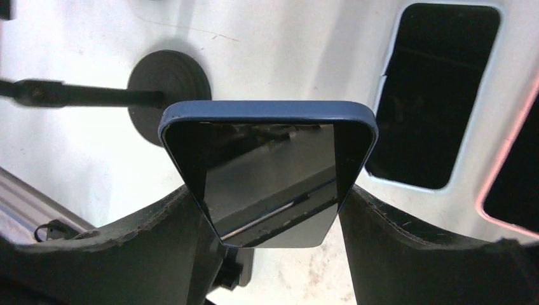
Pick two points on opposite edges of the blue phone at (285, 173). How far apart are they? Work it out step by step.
Real size ≈ 6.9 cm
Edge pixels: (179, 173), (357, 174)
Size in the image = √((357 - 179)² + (174 - 173)²) = 178 px
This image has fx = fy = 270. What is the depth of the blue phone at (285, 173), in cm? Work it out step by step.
Depth = focal length × real size / size in the image = 270 × 6.9 / 178 = 10.5 cm
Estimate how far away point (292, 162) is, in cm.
10.0
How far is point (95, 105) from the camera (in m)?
0.23
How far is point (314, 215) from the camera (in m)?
0.14
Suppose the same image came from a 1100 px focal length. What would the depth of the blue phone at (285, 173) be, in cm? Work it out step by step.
Depth = focal length × real size / size in the image = 1100 × 6.9 / 178 = 42.6 cm
